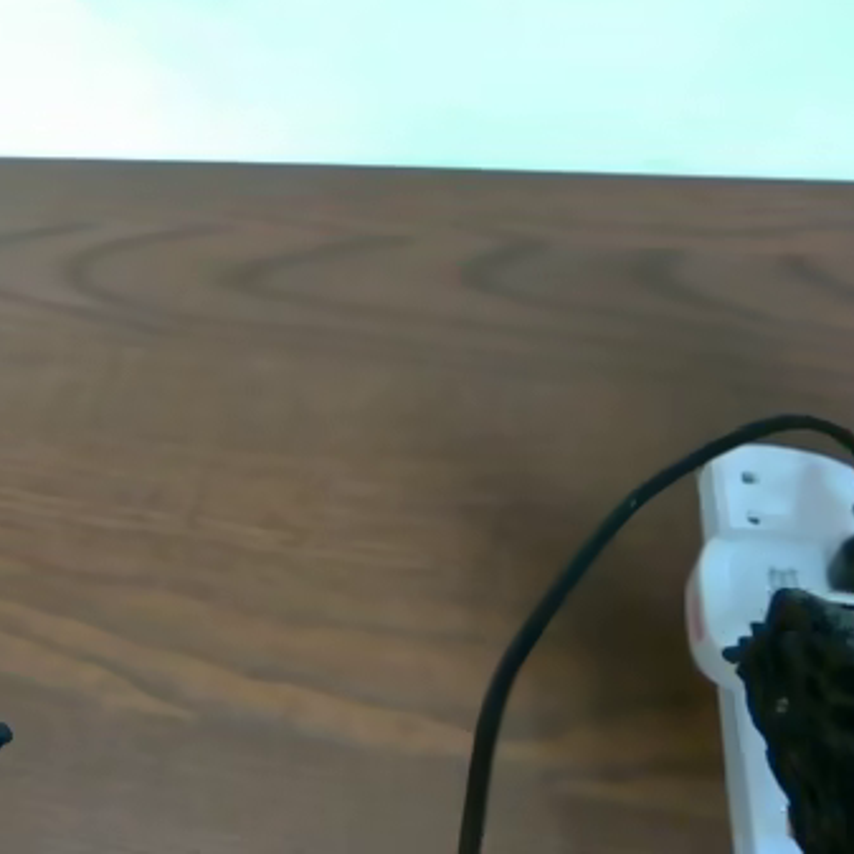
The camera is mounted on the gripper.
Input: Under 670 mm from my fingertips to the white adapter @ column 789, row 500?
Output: yep
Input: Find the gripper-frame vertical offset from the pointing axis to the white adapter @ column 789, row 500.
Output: 104 mm down
